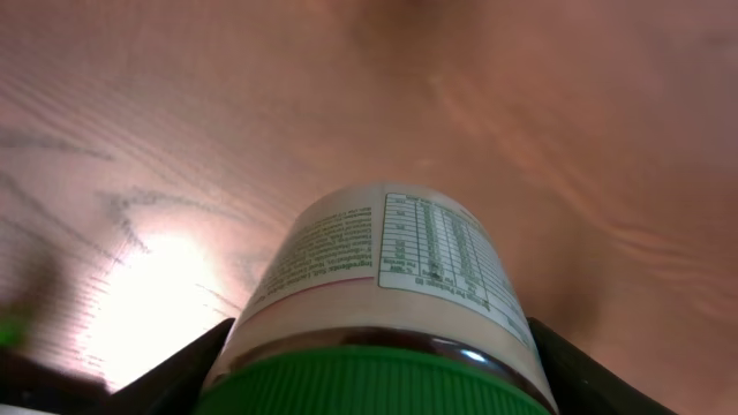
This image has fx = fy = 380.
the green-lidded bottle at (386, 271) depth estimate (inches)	2.7
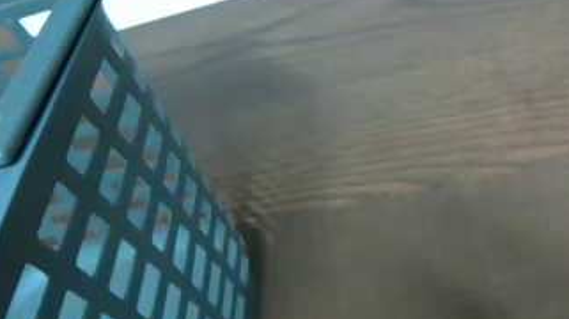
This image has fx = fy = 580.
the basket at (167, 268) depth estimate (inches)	12.4
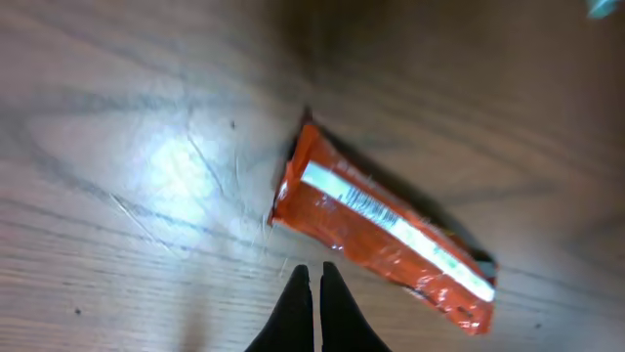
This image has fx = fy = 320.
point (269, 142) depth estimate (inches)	6.2
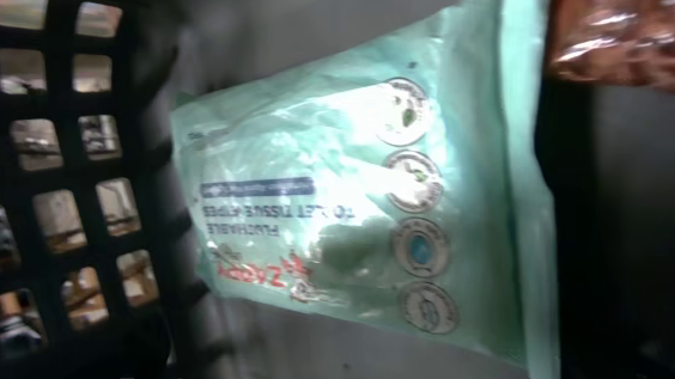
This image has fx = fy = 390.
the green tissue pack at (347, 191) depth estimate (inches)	3.8
